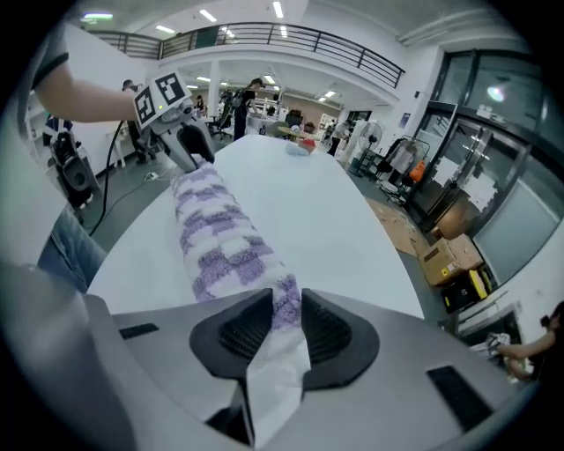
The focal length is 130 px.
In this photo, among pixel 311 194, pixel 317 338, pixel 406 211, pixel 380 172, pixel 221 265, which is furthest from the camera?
pixel 380 172

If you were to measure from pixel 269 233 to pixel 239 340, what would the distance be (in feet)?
0.64

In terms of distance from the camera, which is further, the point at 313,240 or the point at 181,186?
the point at 313,240

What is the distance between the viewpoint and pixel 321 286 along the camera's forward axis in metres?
0.20

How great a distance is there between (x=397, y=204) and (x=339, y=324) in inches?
187.12

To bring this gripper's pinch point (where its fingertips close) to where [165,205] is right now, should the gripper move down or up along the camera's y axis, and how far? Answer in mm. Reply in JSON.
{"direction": "up", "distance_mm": 90}

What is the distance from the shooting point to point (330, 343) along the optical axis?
0.210 ft

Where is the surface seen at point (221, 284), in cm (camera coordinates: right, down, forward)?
(-5.7, 5.6, 11.1)

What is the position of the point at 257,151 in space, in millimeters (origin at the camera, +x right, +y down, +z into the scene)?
(-118, -344, 585)

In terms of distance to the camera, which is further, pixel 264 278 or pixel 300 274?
pixel 300 274

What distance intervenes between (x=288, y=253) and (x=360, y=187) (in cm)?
398.6

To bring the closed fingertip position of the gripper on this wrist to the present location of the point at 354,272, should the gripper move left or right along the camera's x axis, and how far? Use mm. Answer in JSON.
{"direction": "right", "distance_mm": 147}

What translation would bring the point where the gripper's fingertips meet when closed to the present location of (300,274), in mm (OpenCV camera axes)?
(37, 30, 101)

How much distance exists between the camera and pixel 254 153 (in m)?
0.55

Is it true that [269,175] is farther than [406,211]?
No

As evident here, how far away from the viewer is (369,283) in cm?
22.3

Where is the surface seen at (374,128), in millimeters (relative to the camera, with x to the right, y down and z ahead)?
(3123, -3224, 3408)

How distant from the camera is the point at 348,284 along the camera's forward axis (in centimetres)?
21.2

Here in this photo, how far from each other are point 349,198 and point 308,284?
1.224ft

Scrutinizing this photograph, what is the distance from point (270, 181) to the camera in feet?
1.29

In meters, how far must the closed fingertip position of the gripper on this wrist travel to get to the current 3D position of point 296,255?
0.13

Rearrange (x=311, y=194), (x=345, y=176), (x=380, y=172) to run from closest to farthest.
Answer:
(x=311, y=194), (x=345, y=176), (x=380, y=172)

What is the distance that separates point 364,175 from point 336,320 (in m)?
5.61

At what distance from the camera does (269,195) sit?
33.6cm

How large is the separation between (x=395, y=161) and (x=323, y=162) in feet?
13.62

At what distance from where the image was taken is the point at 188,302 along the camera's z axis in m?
0.14

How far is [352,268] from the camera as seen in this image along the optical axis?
0.787ft
